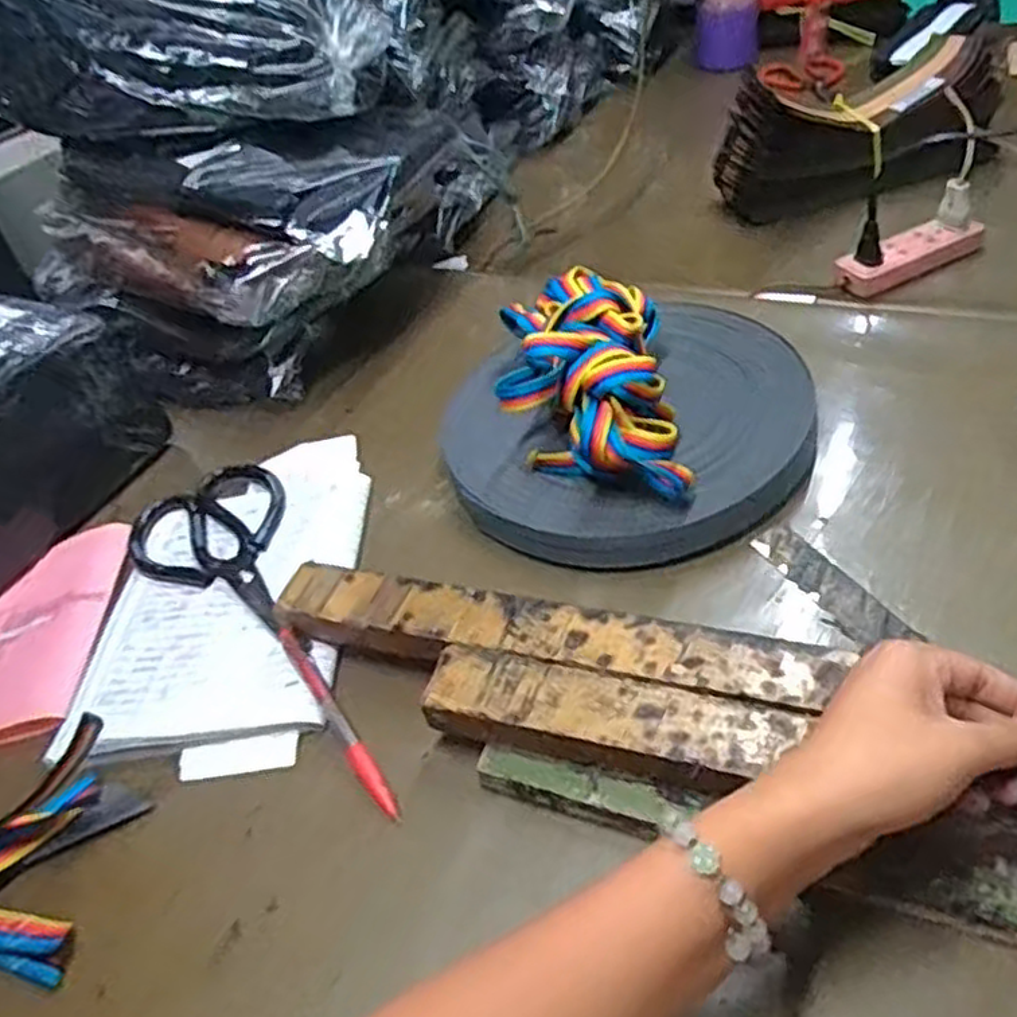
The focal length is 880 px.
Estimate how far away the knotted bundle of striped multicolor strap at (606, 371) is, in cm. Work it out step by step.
Edges: (590, 270), (590, 480)
Real size: about 14.0 cm
Apparent size = 480 - 270 = 210 px
Depth = focal length * real size / apparent size = 880 * 14.0 / 210 = 58.7 cm
